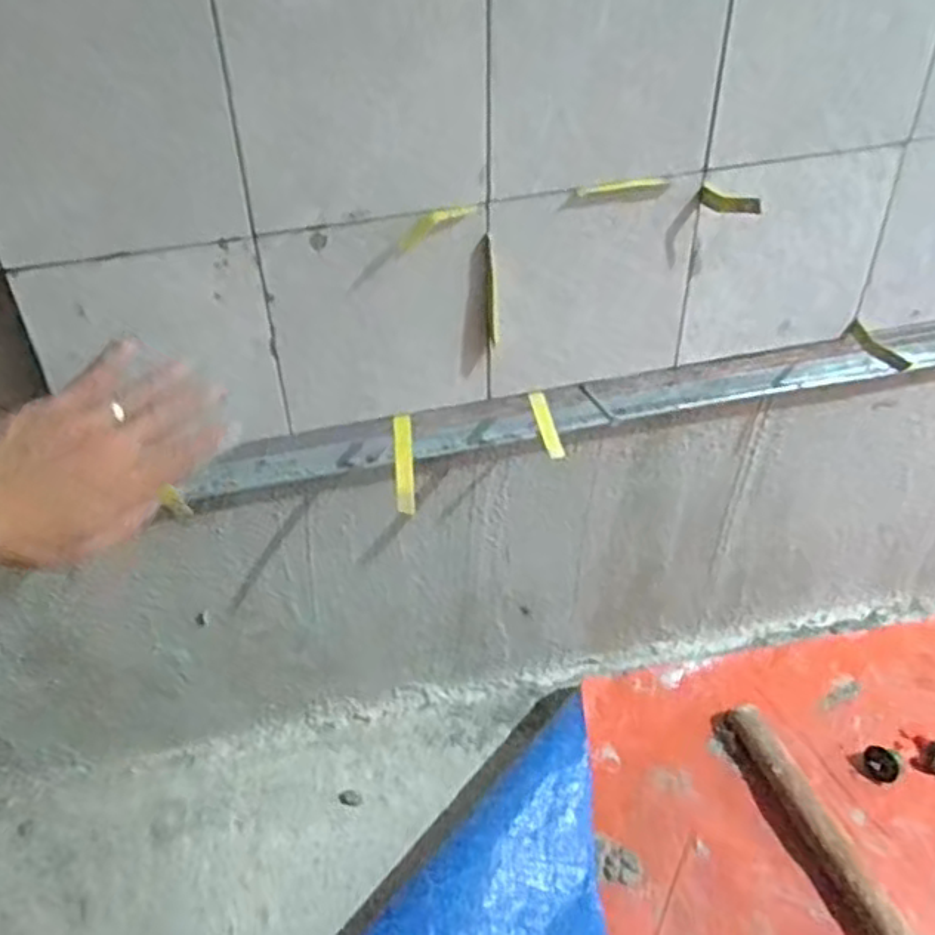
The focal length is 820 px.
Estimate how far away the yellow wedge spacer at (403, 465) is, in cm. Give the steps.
Edge pixels: (401, 416), (406, 515)
True span ≈ 7.3 cm
Span in the image = √((406 - 401)² + (515 - 416)²) = 99 px
Distance from the camera = focal length · true span / span in the image = 820 · 7.3 / 99 = 60.5 cm
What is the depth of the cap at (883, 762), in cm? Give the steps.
Edge pixels: (860, 764), (902, 764)
True span ≈ 3.8 cm
Span in the image = 902 - 860 = 42 px
Distance from the camera = focal length · true span / span in the image = 820 · 3.8 / 42 = 74.2 cm
